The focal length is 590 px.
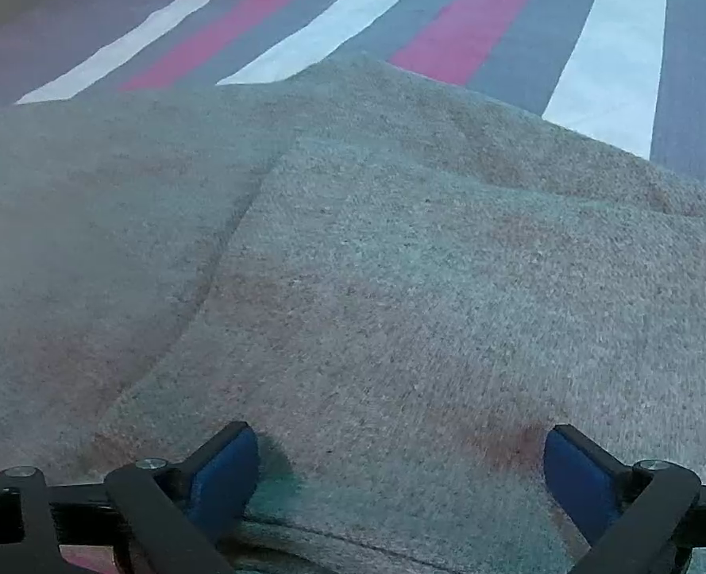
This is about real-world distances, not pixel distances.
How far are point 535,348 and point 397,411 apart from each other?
1.72 inches

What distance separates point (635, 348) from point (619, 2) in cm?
35.0

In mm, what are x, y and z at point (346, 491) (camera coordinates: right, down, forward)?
(-2, 46, 127)

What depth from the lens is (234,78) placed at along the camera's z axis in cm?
34.8

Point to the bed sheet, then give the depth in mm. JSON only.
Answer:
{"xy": [681, 8], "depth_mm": 373}

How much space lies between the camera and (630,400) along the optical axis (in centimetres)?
14.7

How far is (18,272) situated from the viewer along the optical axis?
0.737 feet

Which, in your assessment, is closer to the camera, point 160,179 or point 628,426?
point 628,426

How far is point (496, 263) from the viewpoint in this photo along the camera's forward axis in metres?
0.184

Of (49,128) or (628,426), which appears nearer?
(628,426)

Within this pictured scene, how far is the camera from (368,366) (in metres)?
0.164

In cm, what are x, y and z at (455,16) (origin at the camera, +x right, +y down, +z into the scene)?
(6.9, -19.3, 38.3)

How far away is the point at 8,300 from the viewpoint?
213 mm

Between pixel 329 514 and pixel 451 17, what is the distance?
1.182ft

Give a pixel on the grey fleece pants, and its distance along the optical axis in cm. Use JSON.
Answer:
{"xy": [483, 302], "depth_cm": 17.4}

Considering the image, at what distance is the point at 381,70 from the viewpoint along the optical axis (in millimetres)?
292

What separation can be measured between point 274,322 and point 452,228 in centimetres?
6.7

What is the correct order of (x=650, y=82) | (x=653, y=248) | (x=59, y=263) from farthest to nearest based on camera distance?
1. (x=650, y=82)
2. (x=59, y=263)
3. (x=653, y=248)

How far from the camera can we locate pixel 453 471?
0.430 feet
